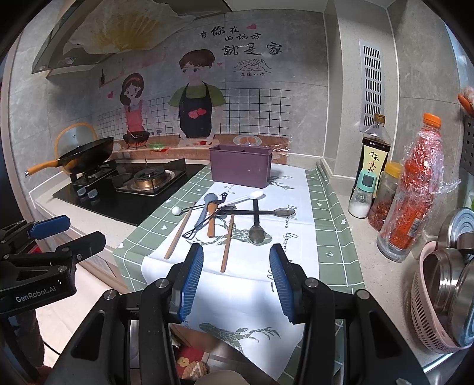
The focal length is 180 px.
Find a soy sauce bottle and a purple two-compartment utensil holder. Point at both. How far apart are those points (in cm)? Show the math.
Soy sauce bottle: at (376, 141), depth ≈ 34.5 cm
Purple two-compartment utensil holder: at (234, 165), depth ≈ 53.9 cm
Gap across the image ≈ 36.4 cm
Depth gap = 53.9 - 34.5 = 19.4 cm
Total distance = √(gap across the image² + depth gap²) = √(36.4² + 19.4²) = 41.2 cm
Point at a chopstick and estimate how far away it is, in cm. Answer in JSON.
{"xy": [231, 222], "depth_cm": 39.4}
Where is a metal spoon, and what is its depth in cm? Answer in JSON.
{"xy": [255, 233], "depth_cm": 36.4}
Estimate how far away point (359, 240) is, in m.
0.324
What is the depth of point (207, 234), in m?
0.361
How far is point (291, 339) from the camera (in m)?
0.204
